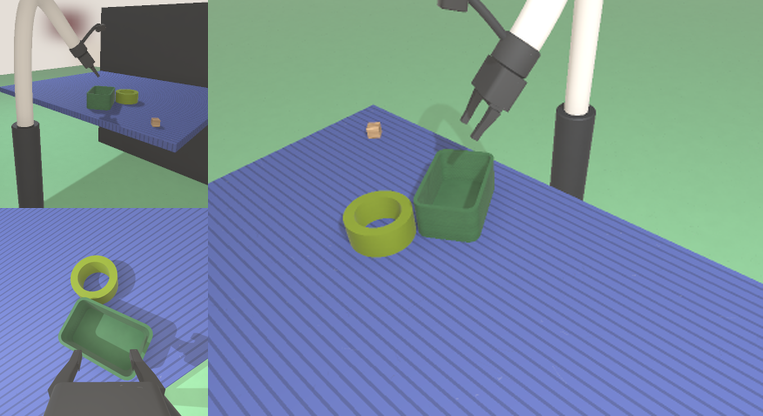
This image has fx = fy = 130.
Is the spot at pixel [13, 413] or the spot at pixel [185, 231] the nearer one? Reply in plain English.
It's the spot at pixel [13, 413].
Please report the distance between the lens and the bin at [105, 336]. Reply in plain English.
It's roughly 318mm from the lens.
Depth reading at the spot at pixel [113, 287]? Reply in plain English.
I'd say 298mm.
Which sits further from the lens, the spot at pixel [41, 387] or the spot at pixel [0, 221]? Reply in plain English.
Looks like the spot at pixel [0, 221].
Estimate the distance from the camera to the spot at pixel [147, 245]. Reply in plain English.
The depth is 366mm.
